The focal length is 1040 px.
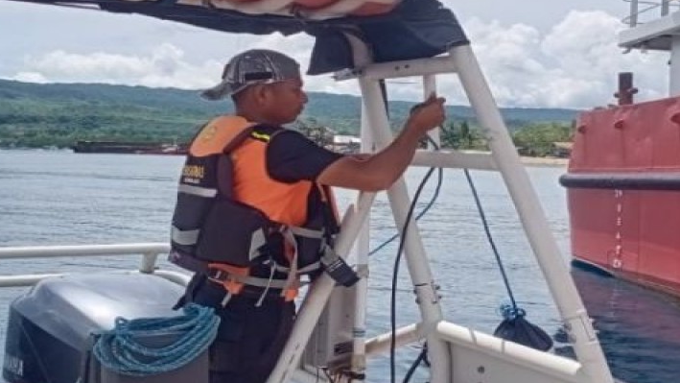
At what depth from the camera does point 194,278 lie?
3.26 metres

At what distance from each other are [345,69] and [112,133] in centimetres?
6530

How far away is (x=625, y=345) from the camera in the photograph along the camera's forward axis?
9.77 m

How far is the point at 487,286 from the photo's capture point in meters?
14.9

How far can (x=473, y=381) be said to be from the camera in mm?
3418

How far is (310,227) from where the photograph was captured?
3213 millimetres

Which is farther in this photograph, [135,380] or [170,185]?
[170,185]

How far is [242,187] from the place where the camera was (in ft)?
9.92

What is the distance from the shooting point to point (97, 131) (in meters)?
67.9

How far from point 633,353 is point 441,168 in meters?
6.59

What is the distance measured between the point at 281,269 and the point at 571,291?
855 mm

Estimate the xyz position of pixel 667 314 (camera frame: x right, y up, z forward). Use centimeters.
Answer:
(343, -129, 1079)

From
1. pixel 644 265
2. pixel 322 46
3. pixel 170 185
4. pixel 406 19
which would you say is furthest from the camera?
pixel 170 185

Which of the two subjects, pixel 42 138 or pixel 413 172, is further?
pixel 42 138

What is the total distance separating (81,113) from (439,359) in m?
78.3

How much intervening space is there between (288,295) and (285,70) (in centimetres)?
69

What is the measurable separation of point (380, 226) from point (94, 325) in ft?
61.1

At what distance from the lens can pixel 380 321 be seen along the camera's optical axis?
36.0ft

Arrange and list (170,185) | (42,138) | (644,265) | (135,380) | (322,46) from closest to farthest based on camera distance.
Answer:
(135,380) → (322,46) → (644,265) → (170,185) → (42,138)

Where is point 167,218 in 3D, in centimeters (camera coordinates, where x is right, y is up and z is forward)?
(-436, -67, 2659)

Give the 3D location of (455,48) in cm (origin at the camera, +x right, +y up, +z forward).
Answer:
(34, 42, 301)

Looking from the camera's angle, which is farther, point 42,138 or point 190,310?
point 42,138

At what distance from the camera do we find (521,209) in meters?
2.90
